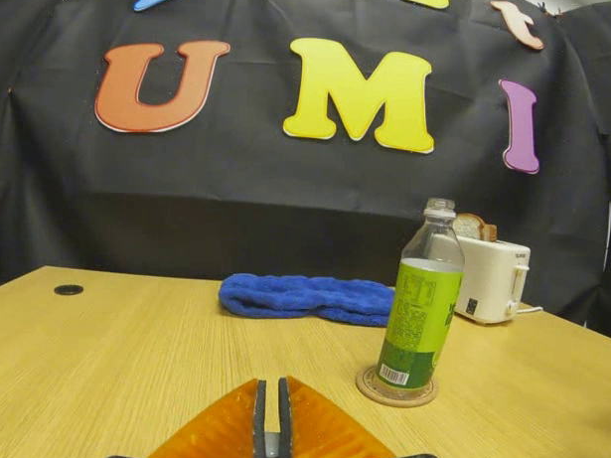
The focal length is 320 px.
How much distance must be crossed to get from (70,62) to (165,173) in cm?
47.9

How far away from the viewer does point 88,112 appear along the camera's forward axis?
55.9 cm

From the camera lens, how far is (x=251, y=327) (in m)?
0.41

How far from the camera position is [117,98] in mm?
575

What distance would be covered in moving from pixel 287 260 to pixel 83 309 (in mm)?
396

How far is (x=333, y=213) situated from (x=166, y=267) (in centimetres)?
36.4

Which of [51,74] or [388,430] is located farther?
[51,74]

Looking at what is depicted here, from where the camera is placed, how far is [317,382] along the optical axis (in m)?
0.28

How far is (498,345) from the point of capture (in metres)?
0.39

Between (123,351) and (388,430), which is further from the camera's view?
(123,351)

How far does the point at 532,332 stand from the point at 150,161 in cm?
83.3

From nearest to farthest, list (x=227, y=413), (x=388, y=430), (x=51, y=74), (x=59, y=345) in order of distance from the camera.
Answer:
(x=227, y=413) → (x=388, y=430) → (x=59, y=345) → (x=51, y=74)

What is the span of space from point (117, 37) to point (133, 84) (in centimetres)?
21.9

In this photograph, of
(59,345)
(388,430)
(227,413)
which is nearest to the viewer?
(227,413)

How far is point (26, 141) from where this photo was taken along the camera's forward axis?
0.52m

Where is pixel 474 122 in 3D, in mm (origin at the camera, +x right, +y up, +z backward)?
(423, 304, -669)

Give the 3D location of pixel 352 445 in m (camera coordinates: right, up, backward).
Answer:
(0.018, -0.080, -0.082)

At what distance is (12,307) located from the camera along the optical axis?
299mm

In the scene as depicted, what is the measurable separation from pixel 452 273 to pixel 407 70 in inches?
25.49

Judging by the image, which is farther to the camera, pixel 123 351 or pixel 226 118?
pixel 226 118

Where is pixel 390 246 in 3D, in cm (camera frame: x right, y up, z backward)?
(18.4, -4.1, -66.3)

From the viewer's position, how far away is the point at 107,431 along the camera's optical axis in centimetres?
15.1

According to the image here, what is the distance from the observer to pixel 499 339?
16.20 inches
